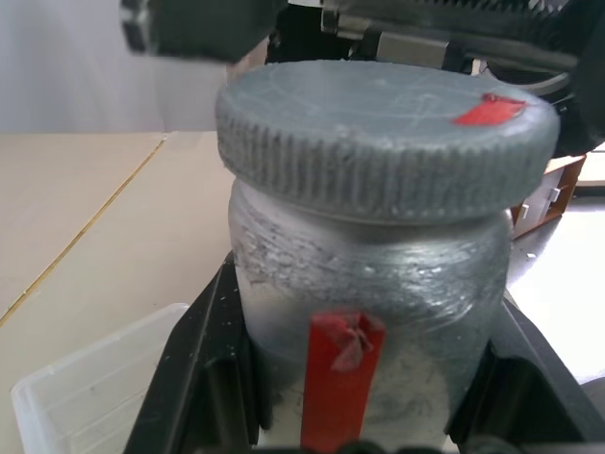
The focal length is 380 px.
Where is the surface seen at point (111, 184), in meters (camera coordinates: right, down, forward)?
(-0.239, -0.054, 0.472)

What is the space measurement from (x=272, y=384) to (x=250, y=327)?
1.0 cm

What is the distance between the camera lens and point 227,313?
0.218ft

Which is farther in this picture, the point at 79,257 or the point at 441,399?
the point at 79,257

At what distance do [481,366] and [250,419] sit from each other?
0.040 meters

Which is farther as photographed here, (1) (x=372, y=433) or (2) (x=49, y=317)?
(2) (x=49, y=317)

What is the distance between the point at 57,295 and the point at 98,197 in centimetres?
17.2

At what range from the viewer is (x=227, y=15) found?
8.9 cm

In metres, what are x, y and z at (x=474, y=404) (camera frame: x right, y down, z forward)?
(0.029, 0.030, 0.064)

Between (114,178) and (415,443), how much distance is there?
50.7 cm

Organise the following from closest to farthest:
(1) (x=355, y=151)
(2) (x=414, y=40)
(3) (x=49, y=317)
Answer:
1. (1) (x=355, y=151)
2. (2) (x=414, y=40)
3. (3) (x=49, y=317)

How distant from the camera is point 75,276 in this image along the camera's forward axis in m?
0.324

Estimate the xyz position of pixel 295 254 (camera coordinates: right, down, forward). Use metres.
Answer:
(-0.001, 0.004, 0.054)

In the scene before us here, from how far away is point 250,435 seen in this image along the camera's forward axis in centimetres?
6.7

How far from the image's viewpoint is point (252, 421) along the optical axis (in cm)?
6.6

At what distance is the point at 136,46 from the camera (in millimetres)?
75

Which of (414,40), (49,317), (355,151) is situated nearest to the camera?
(355,151)

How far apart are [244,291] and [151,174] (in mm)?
478

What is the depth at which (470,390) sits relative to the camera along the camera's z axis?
6.4cm

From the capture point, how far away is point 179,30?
77 millimetres

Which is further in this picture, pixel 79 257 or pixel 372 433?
pixel 79 257

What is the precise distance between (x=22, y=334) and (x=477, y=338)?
1.027ft

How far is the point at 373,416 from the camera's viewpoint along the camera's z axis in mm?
60
